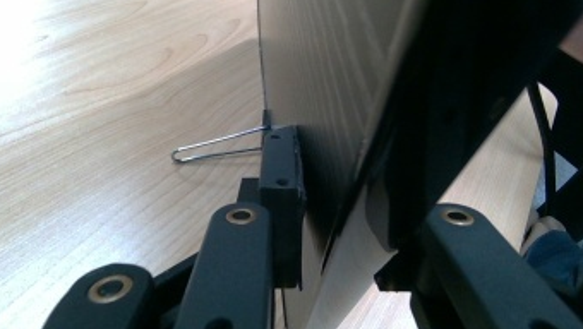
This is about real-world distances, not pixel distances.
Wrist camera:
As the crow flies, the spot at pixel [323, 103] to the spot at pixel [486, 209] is 33.7 centimeters.
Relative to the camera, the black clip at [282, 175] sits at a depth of 8.9 centimeters.
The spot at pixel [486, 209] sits 35.9 centimeters from the camera.
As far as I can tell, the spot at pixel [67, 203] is 22.6 centimeters from the camera.
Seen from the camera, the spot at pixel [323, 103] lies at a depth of 8.0 centimeters.
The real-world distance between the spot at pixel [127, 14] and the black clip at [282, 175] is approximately 31.7 centimeters.
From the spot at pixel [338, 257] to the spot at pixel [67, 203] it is 20.8 centimeters.
